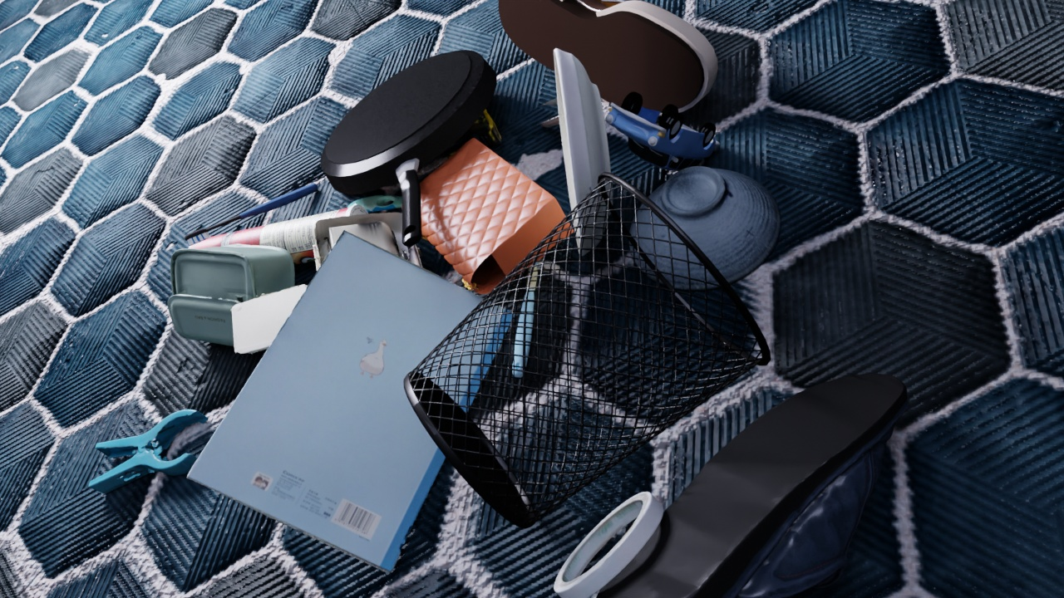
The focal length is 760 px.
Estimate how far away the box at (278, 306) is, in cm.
73.8
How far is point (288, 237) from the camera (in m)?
0.829
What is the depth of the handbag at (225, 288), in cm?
79.9
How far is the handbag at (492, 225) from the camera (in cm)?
74.9
